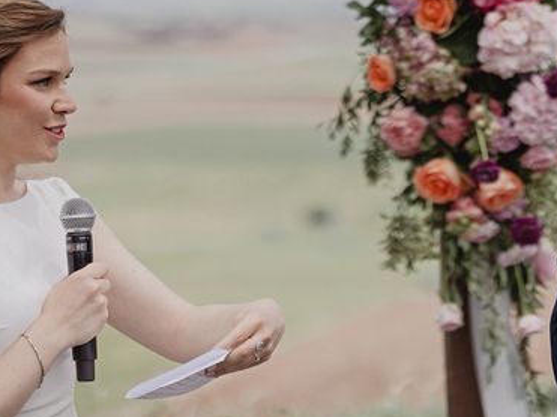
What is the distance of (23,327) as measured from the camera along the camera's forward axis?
2531 mm

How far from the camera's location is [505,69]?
152 inches

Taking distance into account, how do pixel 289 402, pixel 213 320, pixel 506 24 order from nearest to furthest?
pixel 213 320 → pixel 506 24 → pixel 289 402

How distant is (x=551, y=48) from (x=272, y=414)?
2.40m

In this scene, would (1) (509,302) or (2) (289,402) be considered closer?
(1) (509,302)

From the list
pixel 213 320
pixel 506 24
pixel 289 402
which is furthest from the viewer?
pixel 289 402

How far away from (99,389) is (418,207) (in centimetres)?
201

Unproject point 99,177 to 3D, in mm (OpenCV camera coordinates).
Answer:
(-741, -128, 5962)

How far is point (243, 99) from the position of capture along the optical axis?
237 inches

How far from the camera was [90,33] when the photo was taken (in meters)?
5.84

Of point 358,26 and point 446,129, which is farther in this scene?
point 358,26

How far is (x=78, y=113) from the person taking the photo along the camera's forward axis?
590 centimetres

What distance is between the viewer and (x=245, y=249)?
6.06 meters

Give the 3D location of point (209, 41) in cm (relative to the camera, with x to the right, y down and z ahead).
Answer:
(-29, -69, 594)

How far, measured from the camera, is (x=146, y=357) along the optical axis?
5853mm

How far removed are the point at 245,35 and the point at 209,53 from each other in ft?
0.55

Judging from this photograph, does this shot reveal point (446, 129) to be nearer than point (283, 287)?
Yes

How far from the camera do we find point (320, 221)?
19.9 feet

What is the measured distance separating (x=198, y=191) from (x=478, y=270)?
2179 millimetres

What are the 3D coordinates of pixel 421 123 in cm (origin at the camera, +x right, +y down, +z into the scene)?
(39, -23, 396)

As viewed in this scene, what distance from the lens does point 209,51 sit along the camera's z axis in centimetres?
593

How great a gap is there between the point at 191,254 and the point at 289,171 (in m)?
0.54

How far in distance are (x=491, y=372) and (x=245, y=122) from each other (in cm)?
218
